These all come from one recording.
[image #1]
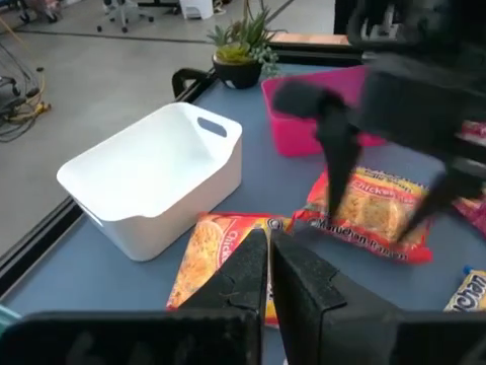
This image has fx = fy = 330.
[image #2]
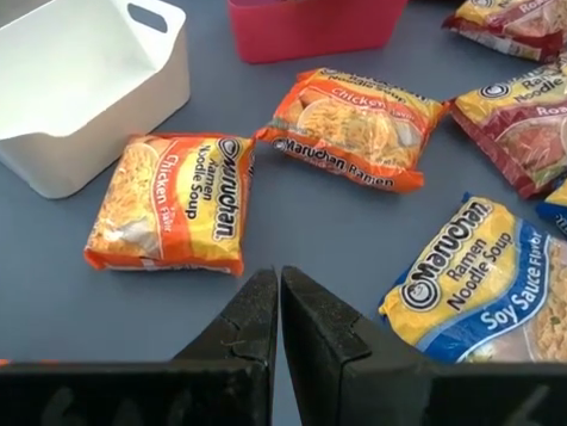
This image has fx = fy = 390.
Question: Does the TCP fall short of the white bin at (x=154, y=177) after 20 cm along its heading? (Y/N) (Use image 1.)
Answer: Y

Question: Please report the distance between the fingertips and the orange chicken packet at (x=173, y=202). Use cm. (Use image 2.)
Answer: 17.7 cm

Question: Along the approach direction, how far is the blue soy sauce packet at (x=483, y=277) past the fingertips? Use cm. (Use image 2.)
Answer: 10.9 cm

